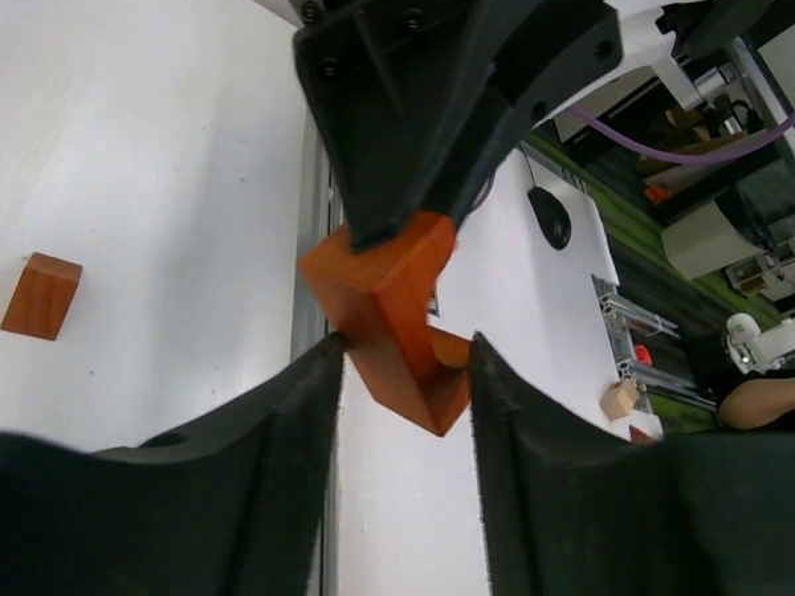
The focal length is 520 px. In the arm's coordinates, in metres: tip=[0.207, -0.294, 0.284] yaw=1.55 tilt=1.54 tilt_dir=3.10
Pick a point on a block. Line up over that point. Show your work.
Block: pixel (391, 311)
Where the gripper would land: (143, 514)
Gap right in the image ~ -0.019 m, after correcting for the viewing angle (in raw pixels, the point is right of the landing spot)
Gap up in the image ~ -0.009 m, after correcting for the viewing angle (in raw pixels, the point is above the landing spot)
Image right, in the arm's axes = (cos(yaw), sin(yaw)) = (cos(1.55), sin(1.55)) = (0.021, 1.000)
Image up, in the arm's axes = (-sin(yaw), cos(yaw)) = (-1.000, 0.021)
Move = gap right * image right + gap up * image up = -0.019 * (0.021, 1.000) + (-0.009) * (-1.000, 0.021) = (0.009, -0.019) m
New position = tip + move = (0.207, -0.294) + (0.009, -0.019) = (0.216, -0.313) m
Distance to move = sqrt(0.009**2 + (-0.019)**2) = 0.021 m
Lined up to begin with (within 0.02 m)? 0.021 >= 0.02, so no
